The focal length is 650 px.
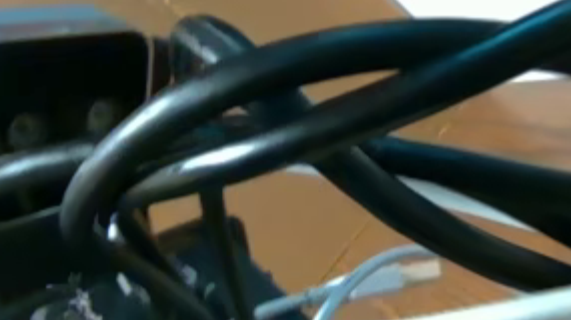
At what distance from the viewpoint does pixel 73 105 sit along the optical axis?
14.4cm

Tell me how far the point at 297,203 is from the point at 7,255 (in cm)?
77.4

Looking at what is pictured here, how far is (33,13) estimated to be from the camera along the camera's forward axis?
0.142 meters

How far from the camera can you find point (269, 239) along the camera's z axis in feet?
2.980

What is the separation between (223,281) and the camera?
144 millimetres

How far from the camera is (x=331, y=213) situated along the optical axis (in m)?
0.924

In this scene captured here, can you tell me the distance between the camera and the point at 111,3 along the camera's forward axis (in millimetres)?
844

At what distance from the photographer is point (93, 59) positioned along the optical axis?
0.466 ft

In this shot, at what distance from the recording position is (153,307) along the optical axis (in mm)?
139

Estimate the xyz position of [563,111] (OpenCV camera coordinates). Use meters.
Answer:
(0.311, -0.055, 0.698)

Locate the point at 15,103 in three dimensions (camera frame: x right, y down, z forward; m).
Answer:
(-0.053, -0.011, 0.133)

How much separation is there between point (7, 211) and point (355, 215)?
80.6cm

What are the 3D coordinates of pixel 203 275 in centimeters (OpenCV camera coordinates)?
(-1.8, 2.6, 14.9)

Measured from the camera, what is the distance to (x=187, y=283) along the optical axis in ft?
0.477

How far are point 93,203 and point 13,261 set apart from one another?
5.4 cm
